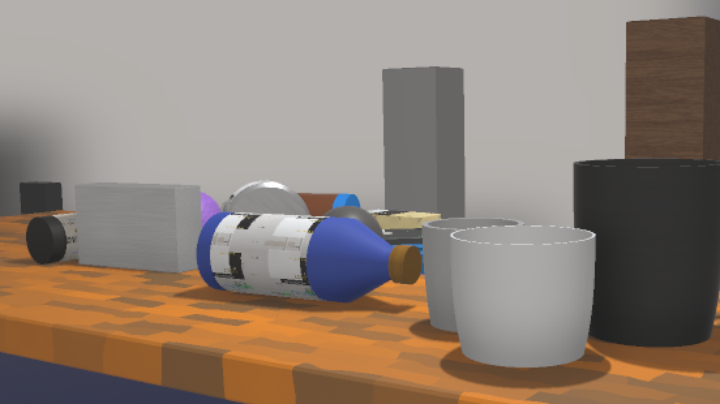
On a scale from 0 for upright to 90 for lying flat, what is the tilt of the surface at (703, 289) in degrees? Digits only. 6
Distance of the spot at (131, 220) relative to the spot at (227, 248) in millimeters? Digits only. 202
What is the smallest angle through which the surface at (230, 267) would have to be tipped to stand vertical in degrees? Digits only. 13
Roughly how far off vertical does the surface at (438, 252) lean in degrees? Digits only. 2
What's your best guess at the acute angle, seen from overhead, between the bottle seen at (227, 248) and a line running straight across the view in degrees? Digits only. 32
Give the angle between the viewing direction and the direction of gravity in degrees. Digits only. 84
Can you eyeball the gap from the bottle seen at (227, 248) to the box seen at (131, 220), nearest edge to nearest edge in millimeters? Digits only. 95
